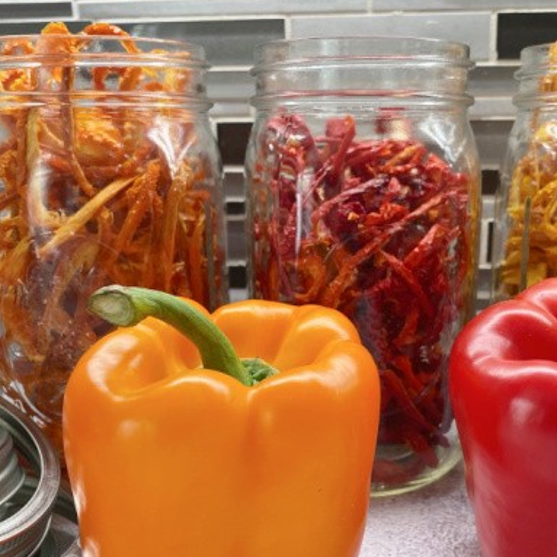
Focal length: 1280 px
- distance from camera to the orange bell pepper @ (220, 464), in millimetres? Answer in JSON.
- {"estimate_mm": 361}
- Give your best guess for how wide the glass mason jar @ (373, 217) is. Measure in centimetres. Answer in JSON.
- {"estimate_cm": 8.1}
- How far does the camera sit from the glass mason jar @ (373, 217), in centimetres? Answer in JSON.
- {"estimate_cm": 43.4}
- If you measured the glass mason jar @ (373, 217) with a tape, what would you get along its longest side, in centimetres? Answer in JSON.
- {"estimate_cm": 15.8}
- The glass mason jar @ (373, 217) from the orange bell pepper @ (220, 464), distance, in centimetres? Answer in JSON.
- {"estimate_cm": 11.5}
